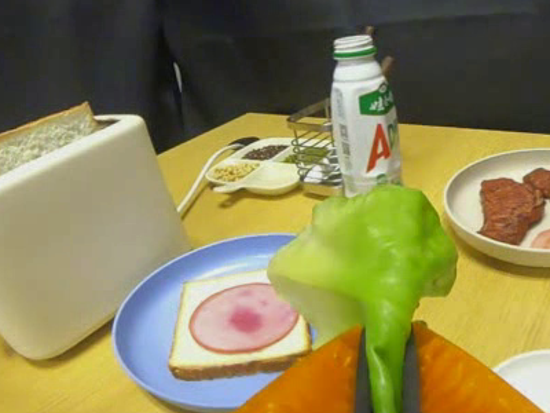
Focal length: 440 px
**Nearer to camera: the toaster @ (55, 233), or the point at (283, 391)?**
It's the point at (283, 391).

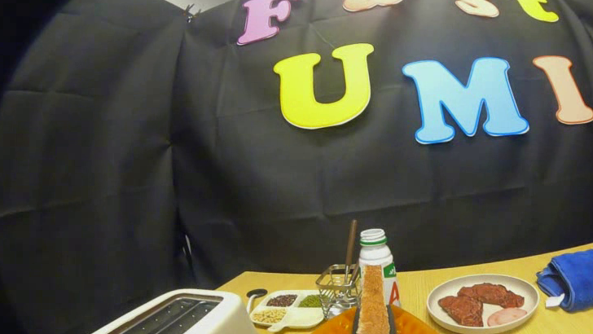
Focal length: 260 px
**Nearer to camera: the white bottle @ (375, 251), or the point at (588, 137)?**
It's the white bottle @ (375, 251).

